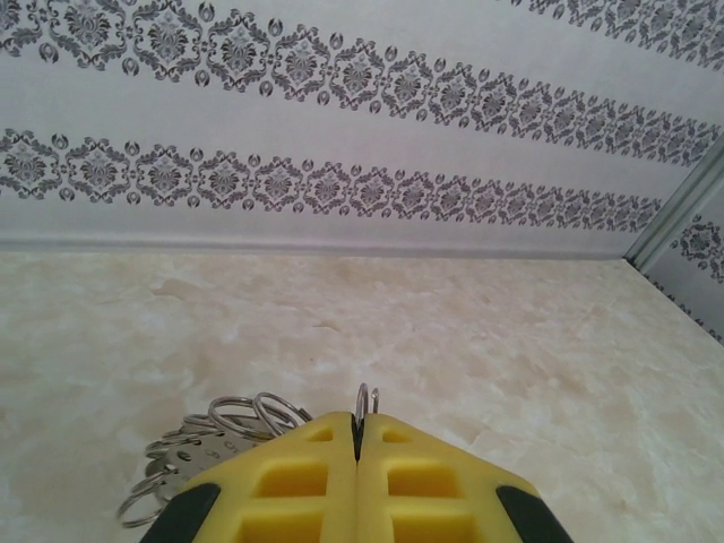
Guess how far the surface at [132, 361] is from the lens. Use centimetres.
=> Roughly 36.5 centimetres.
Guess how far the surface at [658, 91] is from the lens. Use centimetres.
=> Roughly 59.8 centimetres.
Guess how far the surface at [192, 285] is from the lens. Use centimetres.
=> Roughly 45.0 centimetres.
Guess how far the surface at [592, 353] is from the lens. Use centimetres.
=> Roughly 54.3 centimetres.
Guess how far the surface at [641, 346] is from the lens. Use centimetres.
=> Roughly 58.3 centimetres.
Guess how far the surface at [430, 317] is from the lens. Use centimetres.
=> Roughly 51.3 centimetres.
